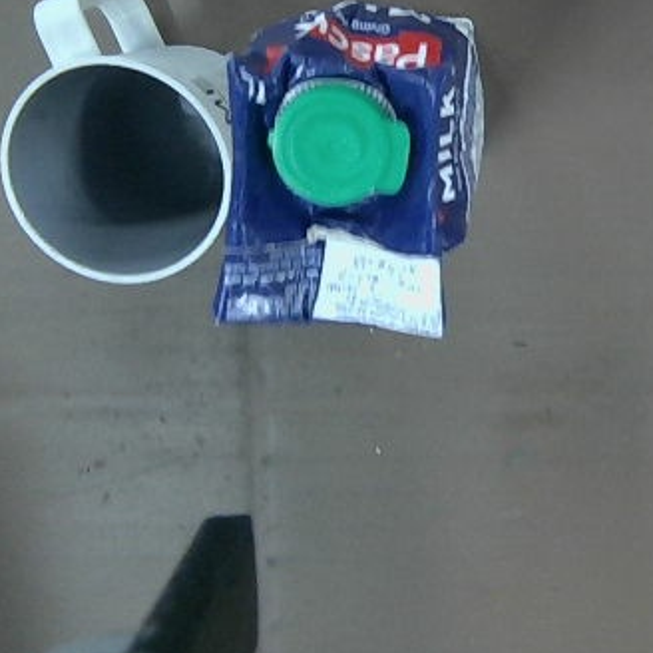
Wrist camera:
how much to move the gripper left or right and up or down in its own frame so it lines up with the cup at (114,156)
16.6 cm to the left, 5.3 cm up
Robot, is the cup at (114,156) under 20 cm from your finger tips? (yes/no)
No
